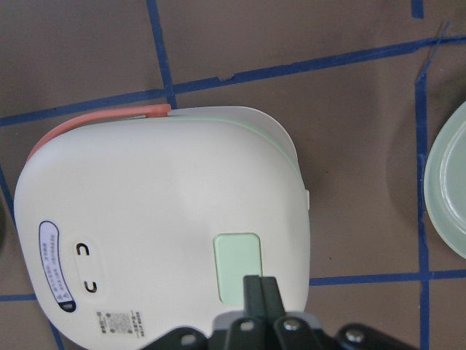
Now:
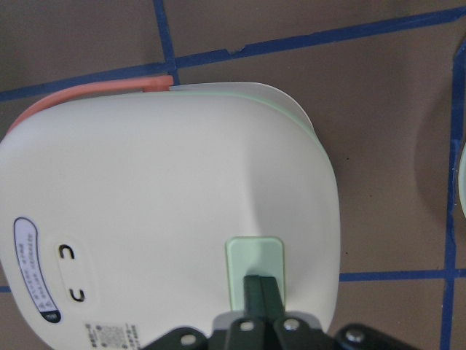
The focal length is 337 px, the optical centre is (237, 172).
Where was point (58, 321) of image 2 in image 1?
[73, 310]
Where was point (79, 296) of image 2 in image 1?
[92, 287]
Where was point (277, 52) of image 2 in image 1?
[262, 80]
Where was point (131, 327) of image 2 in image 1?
[135, 313]
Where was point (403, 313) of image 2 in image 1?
[383, 314]
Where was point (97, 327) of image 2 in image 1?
[106, 314]
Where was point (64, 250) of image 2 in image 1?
[81, 248]
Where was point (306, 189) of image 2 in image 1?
[278, 195]
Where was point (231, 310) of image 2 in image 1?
[219, 296]
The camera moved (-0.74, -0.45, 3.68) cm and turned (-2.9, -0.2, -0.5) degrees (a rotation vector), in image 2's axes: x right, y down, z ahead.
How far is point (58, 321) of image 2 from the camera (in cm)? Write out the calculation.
Same point in image 1: (73, 310)
Lens distortion: small
Corrected for the turn = (73, 310) rotated by (2.9, 0.2, 0.5) degrees = (76, 289)
Disparity in y = 289 - 321 = -32 px
Pixels from centre = 289 - 172 = 117 px
Depth = (focal length * move down - pixels from centre * move ahead) / disparity = (337 * (-0.45) - 117 * 3.68) / (-32) = (-151.65 - 430.56) / (-32) = -582.21 / (-32) = 18.2 cm
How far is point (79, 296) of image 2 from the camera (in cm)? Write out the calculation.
Same point in image 1: (92, 287)
Lens distortion: small
Corrected for the turn = (92, 287) rotated by (2.9, 0.2, 0.5) degrees = (95, 267)
Disparity in y = 267 - 296 = -29 px
Pixels from centre = 267 - 172 = 95 px
Depth = (focal length * move down - pixels from centre * move ahead) / disparity = (337 * (-0.45) - 95 * 3.68) / (-29) = (-151.65 - 349.6) / (-29) = -501.25 / (-29) = 17.3 cm
